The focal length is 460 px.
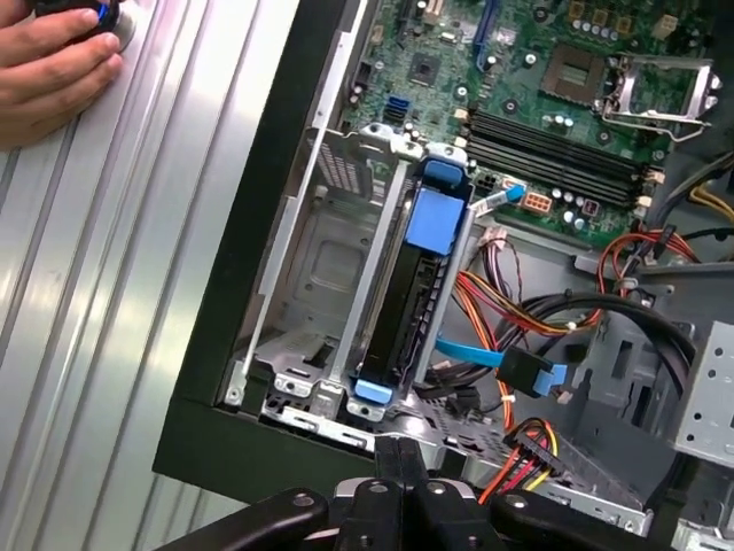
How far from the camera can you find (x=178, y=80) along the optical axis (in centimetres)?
37.3

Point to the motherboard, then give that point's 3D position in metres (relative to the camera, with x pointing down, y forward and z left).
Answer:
(540,92), at (-0.146, 0.348, -0.134)

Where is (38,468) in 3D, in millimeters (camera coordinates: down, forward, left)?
(157, 377, 276)

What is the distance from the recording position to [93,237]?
1.229 ft

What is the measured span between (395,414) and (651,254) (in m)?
0.24

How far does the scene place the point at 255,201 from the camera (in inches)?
7.64

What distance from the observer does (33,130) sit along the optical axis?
1.174 ft

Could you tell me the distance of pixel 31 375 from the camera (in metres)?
0.38

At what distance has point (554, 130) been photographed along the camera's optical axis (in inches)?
13.70

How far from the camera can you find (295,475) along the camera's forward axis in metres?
0.20

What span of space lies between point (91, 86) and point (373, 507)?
39.2 cm

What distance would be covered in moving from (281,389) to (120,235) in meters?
0.25

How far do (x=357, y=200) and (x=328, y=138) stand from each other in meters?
0.14

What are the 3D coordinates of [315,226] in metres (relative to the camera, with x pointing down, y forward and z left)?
(-0.044, 0.365, 0.041)

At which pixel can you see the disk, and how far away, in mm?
(413,292), 213 mm

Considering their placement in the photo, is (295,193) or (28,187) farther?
(28,187)

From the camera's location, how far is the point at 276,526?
0.09 m

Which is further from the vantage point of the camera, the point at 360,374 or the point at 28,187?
the point at 28,187

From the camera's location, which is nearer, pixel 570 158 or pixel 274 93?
pixel 274 93
